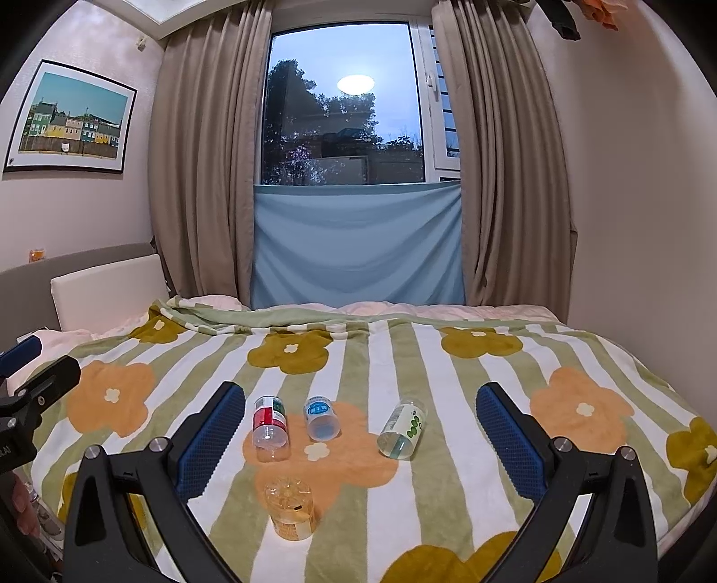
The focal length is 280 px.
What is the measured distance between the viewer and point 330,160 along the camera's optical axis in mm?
1250

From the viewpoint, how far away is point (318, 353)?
0.77 meters

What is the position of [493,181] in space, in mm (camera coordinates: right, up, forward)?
(581, 539, 1005)

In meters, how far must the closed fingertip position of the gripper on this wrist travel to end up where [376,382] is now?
0.53

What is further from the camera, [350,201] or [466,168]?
[350,201]

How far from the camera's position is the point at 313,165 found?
125.5 centimetres

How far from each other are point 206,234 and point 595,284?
1739mm

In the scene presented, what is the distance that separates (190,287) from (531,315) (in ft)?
5.23

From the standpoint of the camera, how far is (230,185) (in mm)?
1073

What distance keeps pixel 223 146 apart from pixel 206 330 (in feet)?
2.69

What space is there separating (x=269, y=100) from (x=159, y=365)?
4.574ft

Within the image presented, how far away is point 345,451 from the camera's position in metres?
0.43

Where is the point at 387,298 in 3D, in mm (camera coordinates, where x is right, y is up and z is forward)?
(141, 41, 1388)

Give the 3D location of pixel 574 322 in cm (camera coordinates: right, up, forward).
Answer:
(103.4, -7.8, 103.0)

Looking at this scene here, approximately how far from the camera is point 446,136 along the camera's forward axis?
1154mm

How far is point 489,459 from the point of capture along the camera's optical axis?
1.221 feet

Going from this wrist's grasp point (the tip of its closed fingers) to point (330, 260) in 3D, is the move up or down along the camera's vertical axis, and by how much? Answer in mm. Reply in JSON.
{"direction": "up", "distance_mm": 259}

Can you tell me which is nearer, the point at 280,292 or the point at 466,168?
the point at 466,168

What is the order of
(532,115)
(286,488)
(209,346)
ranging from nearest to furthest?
(286,488)
(209,346)
(532,115)

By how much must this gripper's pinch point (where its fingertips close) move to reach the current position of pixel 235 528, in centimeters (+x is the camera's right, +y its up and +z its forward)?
(-17.1, -26.7, 12.7)

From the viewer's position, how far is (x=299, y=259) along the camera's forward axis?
4.386ft

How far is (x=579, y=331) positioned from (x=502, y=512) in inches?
25.97

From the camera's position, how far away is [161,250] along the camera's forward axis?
112.2cm

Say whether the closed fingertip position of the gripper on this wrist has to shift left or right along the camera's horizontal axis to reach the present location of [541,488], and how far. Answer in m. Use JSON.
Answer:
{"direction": "right", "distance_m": 0.051}

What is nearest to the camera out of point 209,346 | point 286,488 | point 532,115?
point 286,488

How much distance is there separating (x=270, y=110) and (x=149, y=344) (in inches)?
50.50

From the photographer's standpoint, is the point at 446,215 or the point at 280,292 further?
the point at 280,292
